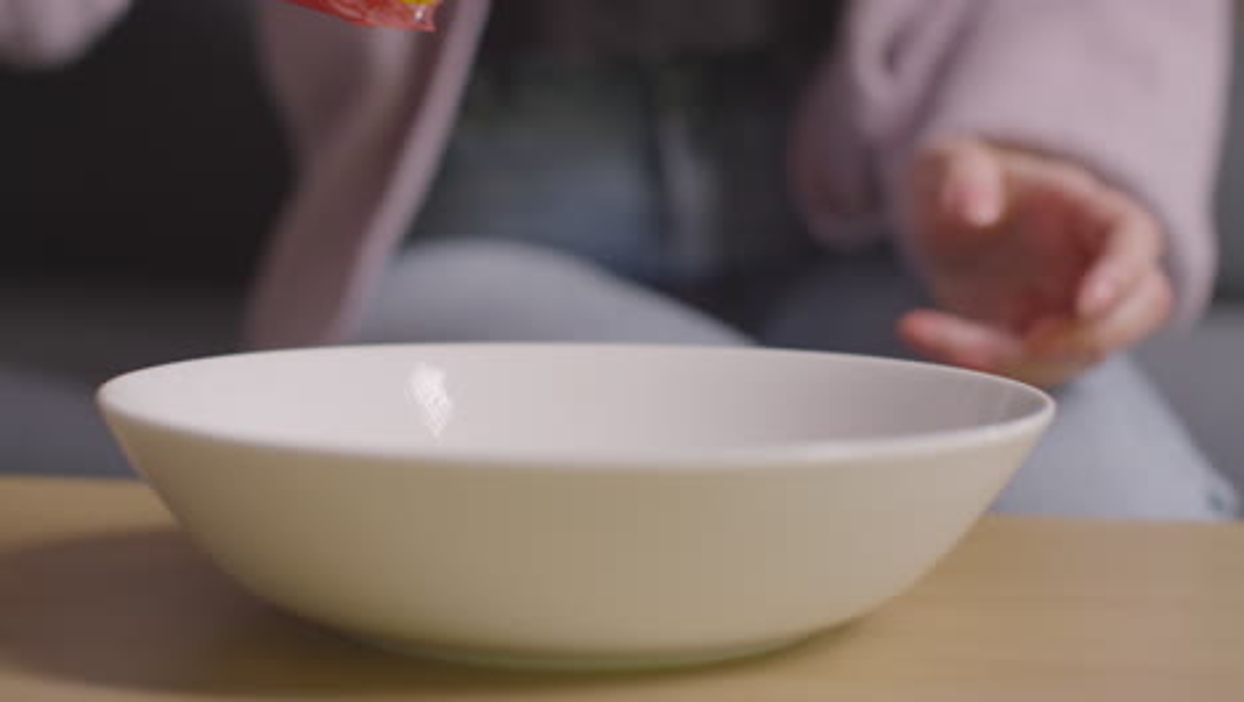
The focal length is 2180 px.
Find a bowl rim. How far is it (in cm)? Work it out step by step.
Location: (575, 456)
Edges: (97, 400), (1045, 424)
Size in pixels = √((1045 - 97)² + (424 - 400)²) = 948 px
Physical size ≈ 23.3 cm
Distance = focal length × physical size / size in pixels = 2180 × 23.3 / 948 = 53.6 cm
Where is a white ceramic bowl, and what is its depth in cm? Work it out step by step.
Location: (572, 490)
Edges: (126, 450), (995, 490)
Size in pixels = √((995 - 126)² + (490 - 450)²) = 870 px
Physical size ≈ 20.7 cm
Distance = focal length × physical size / size in pixels = 2180 × 20.7 / 870 = 51.9 cm
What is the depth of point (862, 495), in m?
0.51
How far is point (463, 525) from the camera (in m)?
0.50
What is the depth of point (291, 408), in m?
0.62
